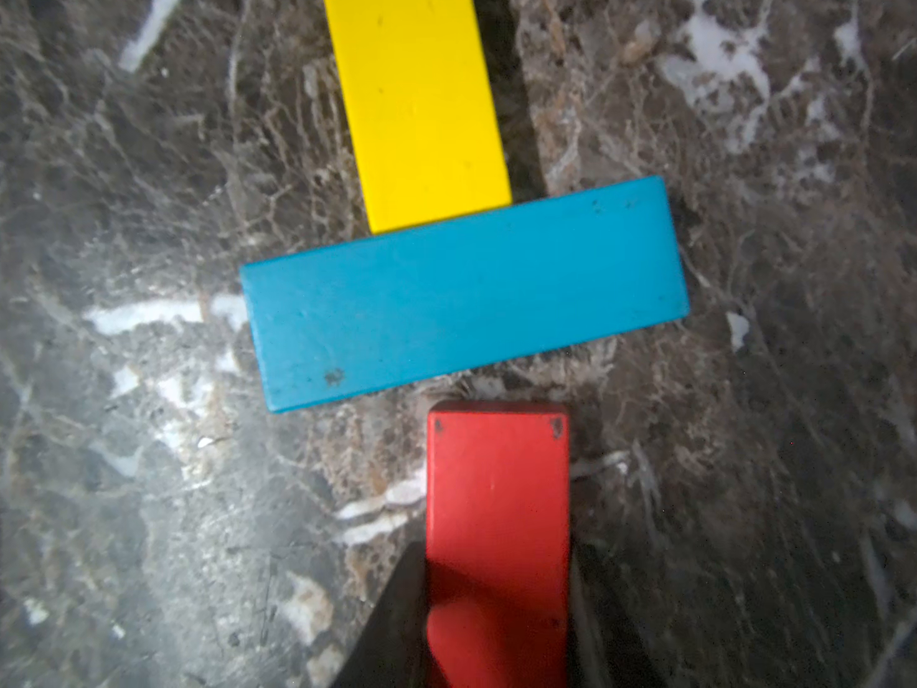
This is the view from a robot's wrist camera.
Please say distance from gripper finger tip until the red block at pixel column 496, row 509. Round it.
0.02 m
